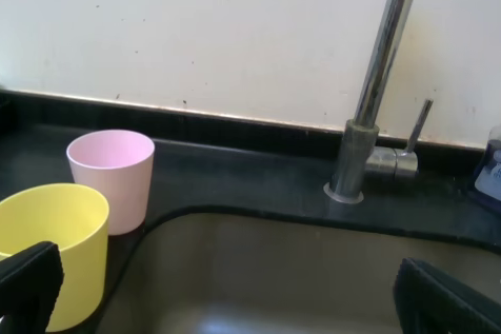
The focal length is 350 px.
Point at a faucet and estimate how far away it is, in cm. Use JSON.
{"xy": [363, 158], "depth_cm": 41.6}
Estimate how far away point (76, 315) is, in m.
0.24
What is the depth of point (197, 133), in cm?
54.0
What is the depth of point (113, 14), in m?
0.49
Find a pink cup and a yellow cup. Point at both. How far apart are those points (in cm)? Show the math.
Pink cup: pixel (111, 154), depth: about 36.5 cm
Yellow cup: pixel (55, 212), depth: about 27.1 cm
Gap across the image: about 4.6 cm
Depth gap = 36.5 - 27.1 = 9.4 cm
Distance = sqrt(gap across the image^2 + depth gap^2) = sqrt(4.6^2 + 9.4^2) = 10.5 cm
